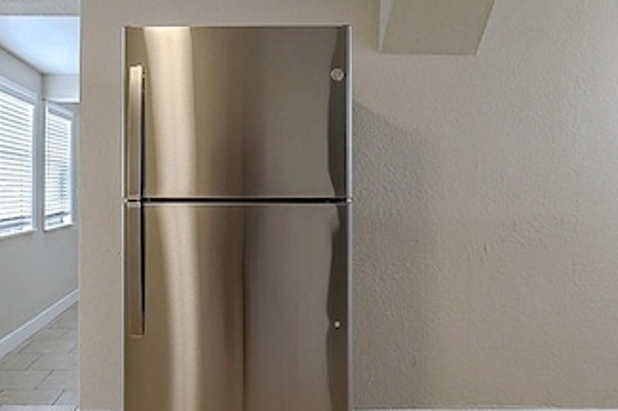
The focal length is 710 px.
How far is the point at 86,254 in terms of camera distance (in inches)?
134

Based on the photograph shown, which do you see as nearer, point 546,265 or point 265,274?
point 265,274

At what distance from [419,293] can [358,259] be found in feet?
1.16

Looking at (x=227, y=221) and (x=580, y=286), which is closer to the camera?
(x=227, y=221)

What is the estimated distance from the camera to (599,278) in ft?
12.4

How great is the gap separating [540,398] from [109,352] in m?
2.16

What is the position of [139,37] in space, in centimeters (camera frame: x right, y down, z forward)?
(-59, -59, 239)

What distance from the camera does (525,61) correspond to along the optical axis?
3.67 m

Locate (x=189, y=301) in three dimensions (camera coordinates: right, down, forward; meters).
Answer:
(-0.41, 0.33, 2.42)

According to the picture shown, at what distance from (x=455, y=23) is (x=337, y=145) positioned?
1.32 meters

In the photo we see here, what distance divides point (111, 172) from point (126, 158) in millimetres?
1079

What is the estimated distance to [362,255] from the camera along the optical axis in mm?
3584

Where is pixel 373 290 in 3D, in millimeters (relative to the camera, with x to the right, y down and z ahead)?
(311, 414, 3604)

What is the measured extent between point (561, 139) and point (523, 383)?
48.6 inches

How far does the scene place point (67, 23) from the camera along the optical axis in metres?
4.42

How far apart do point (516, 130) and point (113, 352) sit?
2291 mm

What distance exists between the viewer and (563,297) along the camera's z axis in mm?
3751

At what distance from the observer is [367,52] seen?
11.6 feet

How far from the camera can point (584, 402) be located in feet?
12.5

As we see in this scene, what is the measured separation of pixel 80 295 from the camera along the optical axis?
3.46 m
